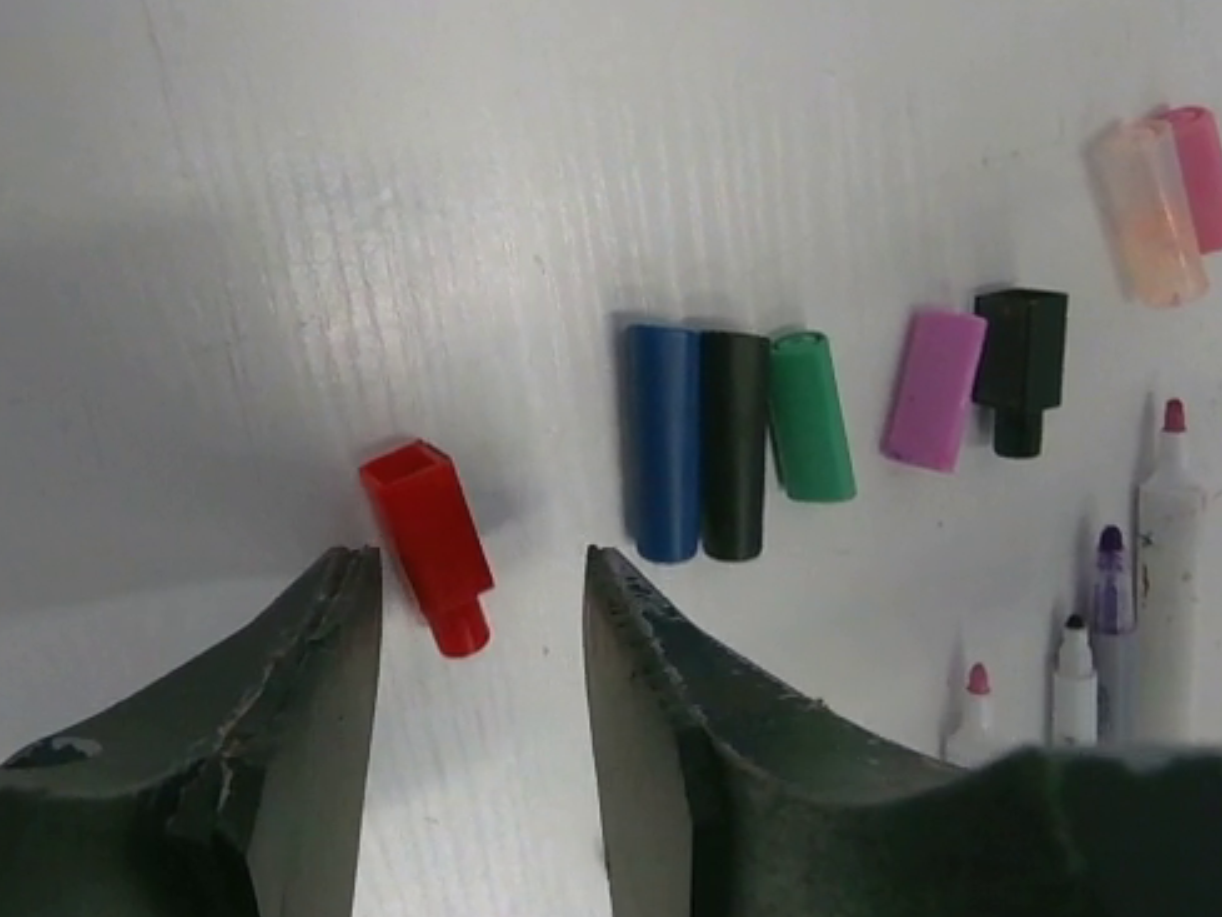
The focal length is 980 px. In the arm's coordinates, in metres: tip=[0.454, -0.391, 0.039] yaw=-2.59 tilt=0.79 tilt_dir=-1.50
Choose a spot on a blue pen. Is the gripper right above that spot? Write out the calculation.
Blue pen: pixel (1115, 580)
Going straight down, the gripper lands at: (477, 562)
Offset right in the image ≈ 0.160 m
Offset up in the image ≈ -0.027 m
Image right, in the arm's axes = (cos(yaw), sin(yaw)) = (cos(-2.59), sin(-2.59)) = (-0.852, -0.524)
Image up, in the arm's axes = (-sin(yaw), cos(yaw)) = (0.524, -0.852)
Move = offset right × image right + offset up × image up = 0.160 × (-0.852, -0.524) + (-0.027) × (0.524, -0.852) = (-0.150, -0.061) m
Goal = tip + move = (0.454, -0.391) + (-0.150, -0.061) = (0.304, -0.452) m
Length of the move = √((-0.150)² + (-0.061)²) = 0.162 m
Lined up (within 0.02 m)? 0.162 ≥ 0.02, so no
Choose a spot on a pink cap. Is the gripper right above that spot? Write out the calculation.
Pink cap: pixel (925, 426)
Going straight down, the gripper lands at: (477, 562)
Offset right in the image ≈ 0.095 m
Offset up in the image ≈ 0.015 m
Image right, in the arm's axes = (cos(yaw), sin(yaw)) = (cos(-2.59), sin(-2.59)) = (-0.852, -0.524)
Image up, in the arm's axes = (-sin(yaw), cos(yaw)) = (0.524, -0.852)
Move = offset right × image right + offset up × image up = 0.095 × (-0.852, -0.524) + 0.015 × (0.524, -0.852) = (-0.073, -0.063) m
Goal = tip + move = (0.454, -0.391) + (-0.073, -0.063) = (0.381, -0.454) m
Length of the move = √((-0.073)² + (-0.063)²) = 0.096 m
Lined up (within 0.02 m)? 0.096 ≥ 0.02, so no
